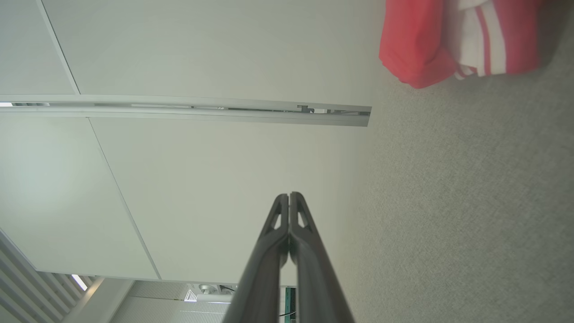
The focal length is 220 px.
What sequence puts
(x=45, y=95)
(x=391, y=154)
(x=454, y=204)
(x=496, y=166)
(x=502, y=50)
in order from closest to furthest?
(x=502, y=50), (x=496, y=166), (x=454, y=204), (x=391, y=154), (x=45, y=95)

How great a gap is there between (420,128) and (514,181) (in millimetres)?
117

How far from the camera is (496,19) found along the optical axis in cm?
12.2

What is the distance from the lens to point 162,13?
1.603 feet

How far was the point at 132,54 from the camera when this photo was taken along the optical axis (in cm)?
53.4

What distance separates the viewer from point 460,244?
0.180 metres

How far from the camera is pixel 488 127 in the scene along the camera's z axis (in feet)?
0.526

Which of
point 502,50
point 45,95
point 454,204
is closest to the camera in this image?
point 502,50

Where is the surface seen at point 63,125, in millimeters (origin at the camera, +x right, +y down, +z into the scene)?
(-651, -157, 625)

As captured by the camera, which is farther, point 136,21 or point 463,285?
point 136,21

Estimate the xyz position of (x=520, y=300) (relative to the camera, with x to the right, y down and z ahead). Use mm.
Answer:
(150, 78, 131)

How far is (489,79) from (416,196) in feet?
0.408

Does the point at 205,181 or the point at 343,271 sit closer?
the point at 343,271

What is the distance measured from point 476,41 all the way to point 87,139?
34.77 inches

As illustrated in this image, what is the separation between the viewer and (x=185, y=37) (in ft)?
1.697

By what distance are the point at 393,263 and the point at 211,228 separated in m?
0.705

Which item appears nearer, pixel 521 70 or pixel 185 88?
pixel 521 70

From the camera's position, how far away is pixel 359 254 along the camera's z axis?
1.332ft

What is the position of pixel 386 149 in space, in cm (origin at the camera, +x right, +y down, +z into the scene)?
(14.7, -4.3, 32.1)

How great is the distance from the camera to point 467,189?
0.577ft

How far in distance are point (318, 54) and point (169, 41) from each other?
0.357 m

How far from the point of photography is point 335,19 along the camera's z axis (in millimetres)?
494
